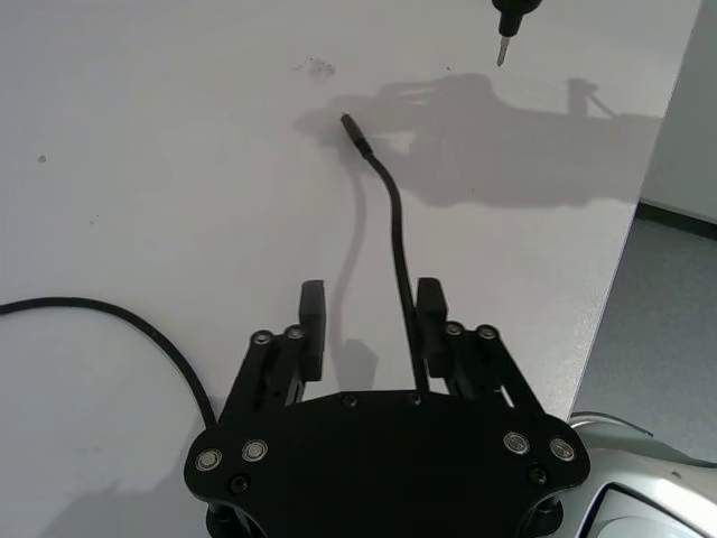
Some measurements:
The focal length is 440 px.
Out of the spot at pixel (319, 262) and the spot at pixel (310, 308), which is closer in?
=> spot at pixel (310, 308)
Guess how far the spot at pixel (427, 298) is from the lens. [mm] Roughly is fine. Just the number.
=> 163
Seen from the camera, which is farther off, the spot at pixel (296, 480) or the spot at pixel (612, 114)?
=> spot at pixel (612, 114)
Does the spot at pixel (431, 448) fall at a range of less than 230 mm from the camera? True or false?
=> True.
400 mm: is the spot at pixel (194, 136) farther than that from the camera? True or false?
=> False.
